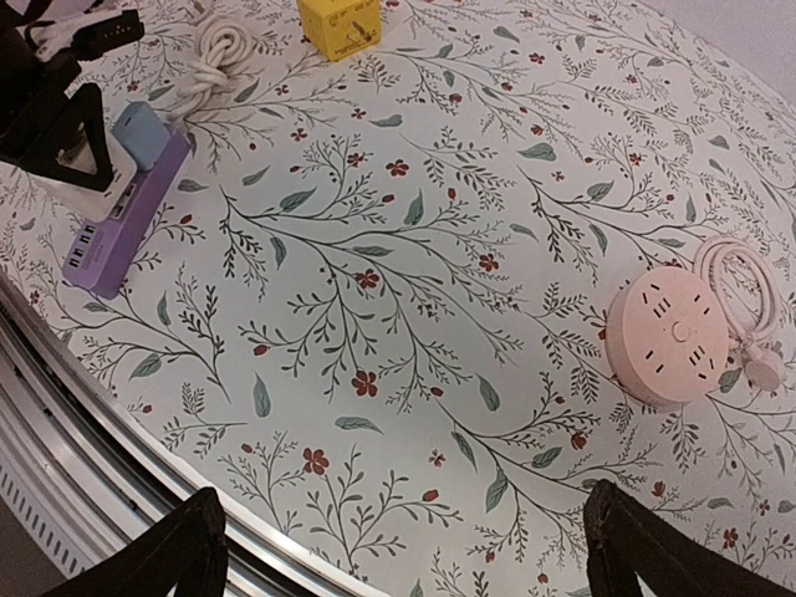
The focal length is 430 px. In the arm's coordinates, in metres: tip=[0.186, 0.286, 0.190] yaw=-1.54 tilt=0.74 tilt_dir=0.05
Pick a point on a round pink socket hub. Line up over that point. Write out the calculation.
Round pink socket hub: at (667, 341)
Going straight down, the gripper lands at: (409, 460)
Gap right in the image ≈ 0.183 m
Gap up in the image ≈ 0.066 m
Image right, in the arm's axes = (cos(yaw), sin(yaw)) = (cos(-1.54), sin(-1.54)) = (0.031, -1.000)
Image up, in the arm's axes = (-sin(yaw), cos(yaw)) = (1.000, 0.031)
Move = gap right × image right + gap up × image up = 0.183 × (0.031, -1.000) + 0.066 × (1.000, 0.031) = (0.072, -0.181) m
New position = tip + move = (0.186, 0.286) + (0.072, -0.181) = (0.258, 0.105) m
Distance to move = √(0.072² + (-0.181)²) = 0.195 m
Lined up already (within 0.02 m)? 0.195 ≥ 0.02, so no
